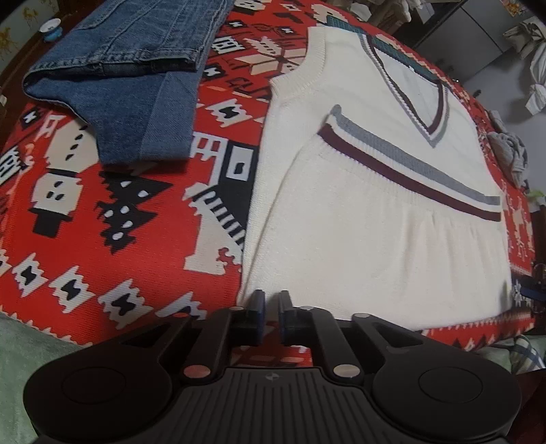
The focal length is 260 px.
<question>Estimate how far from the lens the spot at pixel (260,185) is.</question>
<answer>Around 18.0 cm.</answer>
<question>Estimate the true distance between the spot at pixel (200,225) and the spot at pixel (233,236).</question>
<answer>Straight line: 2.4 cm.</answer>
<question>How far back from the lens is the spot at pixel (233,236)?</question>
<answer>17.5 cm or so.</answer>
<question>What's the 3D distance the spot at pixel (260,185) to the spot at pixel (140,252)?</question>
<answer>~9.6 cm</answer>
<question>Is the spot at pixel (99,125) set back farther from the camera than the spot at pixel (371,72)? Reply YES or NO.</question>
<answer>NO</answer>
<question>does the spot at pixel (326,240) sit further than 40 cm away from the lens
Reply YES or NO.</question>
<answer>NO</answer>
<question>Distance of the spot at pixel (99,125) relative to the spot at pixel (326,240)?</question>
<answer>Roughly 18.9 cm.</answer>
